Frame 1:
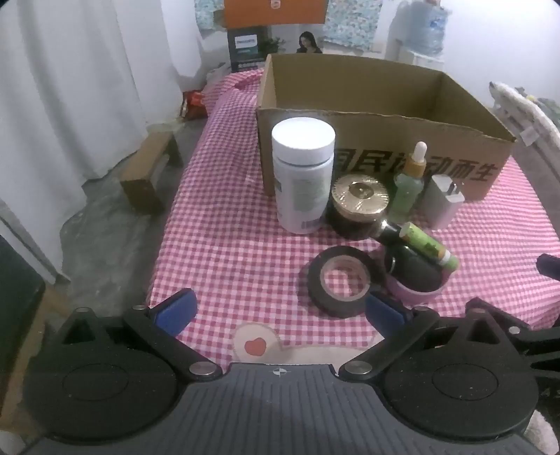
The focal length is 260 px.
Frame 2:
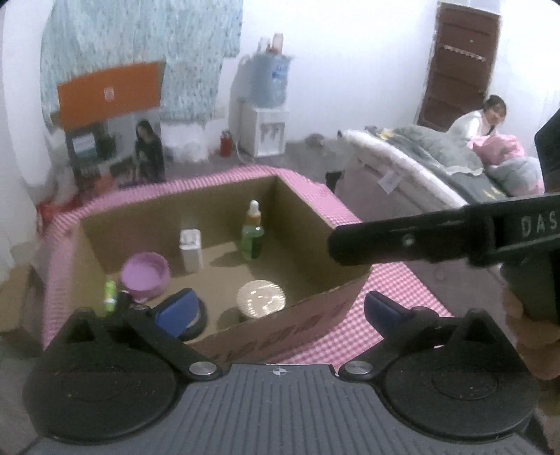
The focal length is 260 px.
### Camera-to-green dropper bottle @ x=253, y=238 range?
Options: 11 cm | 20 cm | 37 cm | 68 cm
37 cm

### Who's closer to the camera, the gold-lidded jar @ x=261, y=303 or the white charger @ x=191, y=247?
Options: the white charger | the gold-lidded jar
the gold-lidded jar

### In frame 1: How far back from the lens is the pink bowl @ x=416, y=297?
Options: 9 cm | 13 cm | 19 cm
19 cm

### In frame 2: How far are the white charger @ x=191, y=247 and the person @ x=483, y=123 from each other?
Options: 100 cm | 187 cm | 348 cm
187 cm

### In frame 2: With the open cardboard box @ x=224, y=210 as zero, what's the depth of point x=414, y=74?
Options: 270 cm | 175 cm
175 cm

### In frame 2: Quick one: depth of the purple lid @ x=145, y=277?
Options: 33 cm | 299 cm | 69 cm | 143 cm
33 cm

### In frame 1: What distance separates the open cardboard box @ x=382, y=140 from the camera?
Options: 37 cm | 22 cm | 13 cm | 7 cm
22 cm

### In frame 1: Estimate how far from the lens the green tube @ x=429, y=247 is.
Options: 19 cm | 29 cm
19 cm

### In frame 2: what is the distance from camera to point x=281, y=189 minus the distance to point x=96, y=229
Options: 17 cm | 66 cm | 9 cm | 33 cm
9 cm

